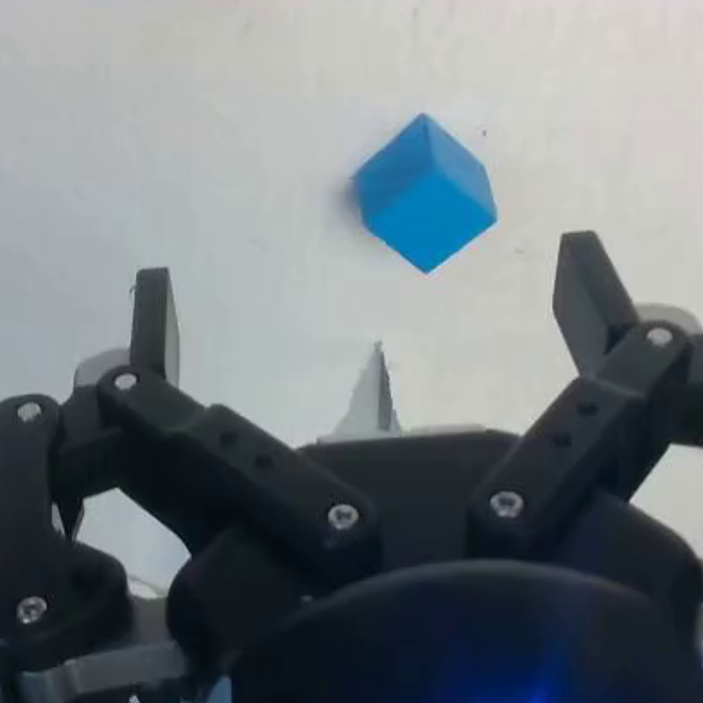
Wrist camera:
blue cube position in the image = (425, 190)
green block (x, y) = no green block in view
